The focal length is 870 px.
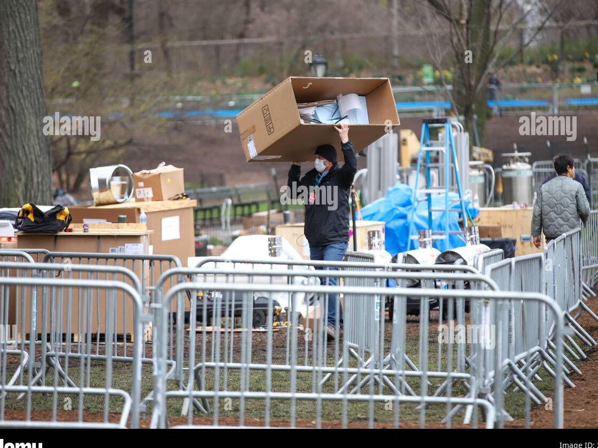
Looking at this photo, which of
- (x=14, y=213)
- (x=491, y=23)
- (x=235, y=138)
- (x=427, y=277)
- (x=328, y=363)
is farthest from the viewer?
(x=235, y=138)

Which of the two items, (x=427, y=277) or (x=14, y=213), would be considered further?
(x=14, y=213)

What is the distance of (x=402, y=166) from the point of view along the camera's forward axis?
21733 mm

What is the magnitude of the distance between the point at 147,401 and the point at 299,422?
124cm

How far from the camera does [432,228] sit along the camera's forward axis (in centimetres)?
1344

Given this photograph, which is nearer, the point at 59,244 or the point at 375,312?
the point at 375,312

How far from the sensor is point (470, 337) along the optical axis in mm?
6282

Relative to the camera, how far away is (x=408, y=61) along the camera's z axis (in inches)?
1763

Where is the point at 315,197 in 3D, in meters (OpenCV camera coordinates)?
(0.17, -0.28, 9.13)

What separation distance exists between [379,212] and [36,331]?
8.12m

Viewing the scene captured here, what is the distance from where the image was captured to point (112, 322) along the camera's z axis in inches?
277

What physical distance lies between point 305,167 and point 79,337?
1793 centimetres

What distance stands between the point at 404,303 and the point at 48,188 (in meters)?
8.48

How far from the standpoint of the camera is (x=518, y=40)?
130 feet

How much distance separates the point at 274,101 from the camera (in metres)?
8.54

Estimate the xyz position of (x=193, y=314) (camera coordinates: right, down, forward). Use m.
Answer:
(-0.72, 0.62, 5.94)

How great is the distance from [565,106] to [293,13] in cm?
2038

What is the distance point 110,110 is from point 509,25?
41.0 feet

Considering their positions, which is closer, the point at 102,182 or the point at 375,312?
the point at 375,312

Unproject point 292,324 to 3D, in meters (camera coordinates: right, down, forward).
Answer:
(-0.05, 0.73, 6.31)

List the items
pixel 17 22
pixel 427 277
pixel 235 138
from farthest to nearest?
pixel 235 138 > pixel 17 22 > pixel 427 277

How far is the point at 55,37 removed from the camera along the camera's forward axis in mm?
24813

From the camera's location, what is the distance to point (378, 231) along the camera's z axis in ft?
41.3
